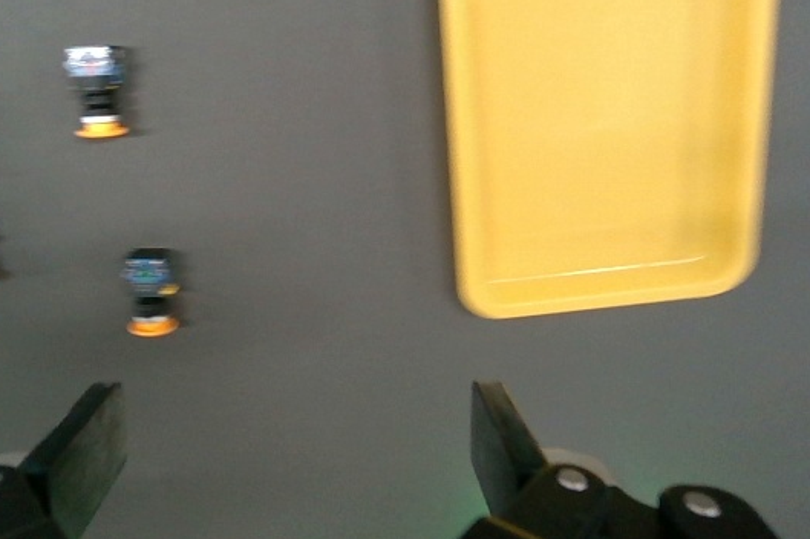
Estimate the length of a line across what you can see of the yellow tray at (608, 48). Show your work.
Physical size ≈ 27.1 cm
Edges: (449, 121), (768, 102)
Apparent size = √((768 − 449)² + (121 − 102)²) = 320 px
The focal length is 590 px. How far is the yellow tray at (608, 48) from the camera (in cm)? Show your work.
Distance from the camera = focal length × physical size ÷ apparent size = 590 × 27.1 ÷ 320 = 50.0 cm
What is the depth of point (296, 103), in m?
0.527
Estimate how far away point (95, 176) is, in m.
0.549
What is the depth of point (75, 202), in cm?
55.6
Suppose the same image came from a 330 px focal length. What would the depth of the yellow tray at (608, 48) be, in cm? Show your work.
Distance from the camera = focal length × physical size ÷ apparent size = 330 × 27.1 ÷ 320 = 27.9 cm
